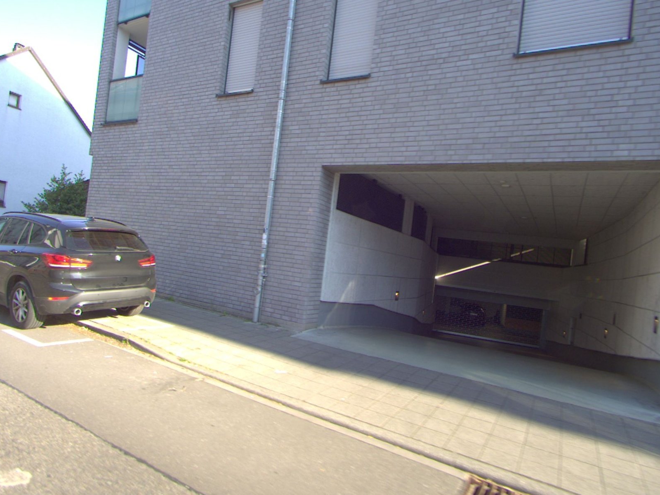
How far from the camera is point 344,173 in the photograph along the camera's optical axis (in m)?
8.06

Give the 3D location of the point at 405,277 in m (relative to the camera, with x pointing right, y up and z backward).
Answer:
(2.26, -0.88, -12.09)

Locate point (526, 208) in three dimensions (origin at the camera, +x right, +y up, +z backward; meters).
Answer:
(5.44, 1.04, -11.27)

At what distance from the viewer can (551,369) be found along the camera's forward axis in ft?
23.1

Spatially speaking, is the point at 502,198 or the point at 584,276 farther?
the point at 584,276

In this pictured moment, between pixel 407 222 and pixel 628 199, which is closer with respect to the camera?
pixel 628 199

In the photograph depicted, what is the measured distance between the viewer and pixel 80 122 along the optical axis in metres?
27.5

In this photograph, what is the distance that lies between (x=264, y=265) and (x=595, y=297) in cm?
1159

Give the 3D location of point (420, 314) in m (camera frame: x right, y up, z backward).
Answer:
(3.33, -2.36, -14.88)

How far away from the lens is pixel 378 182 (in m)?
10.1

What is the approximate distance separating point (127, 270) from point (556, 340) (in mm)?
18840

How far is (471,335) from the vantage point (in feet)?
74.3

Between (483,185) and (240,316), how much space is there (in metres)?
6.03

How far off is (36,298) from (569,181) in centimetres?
917

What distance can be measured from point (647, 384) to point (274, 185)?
294 inches

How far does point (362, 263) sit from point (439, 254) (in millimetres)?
12681

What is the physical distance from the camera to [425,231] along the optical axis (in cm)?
1442

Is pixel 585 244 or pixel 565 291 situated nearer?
pixel 585 244

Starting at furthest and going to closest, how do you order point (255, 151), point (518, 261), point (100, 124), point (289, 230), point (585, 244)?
point (518, 261) > point (585, 244) > point (100, 124) > point (255, 151) > point (289, 230)

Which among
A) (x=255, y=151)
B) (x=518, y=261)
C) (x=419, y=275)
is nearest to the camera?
(x=255, y=151)

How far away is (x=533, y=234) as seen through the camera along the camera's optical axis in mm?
16566

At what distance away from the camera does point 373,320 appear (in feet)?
34.1

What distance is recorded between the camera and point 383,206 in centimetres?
1040
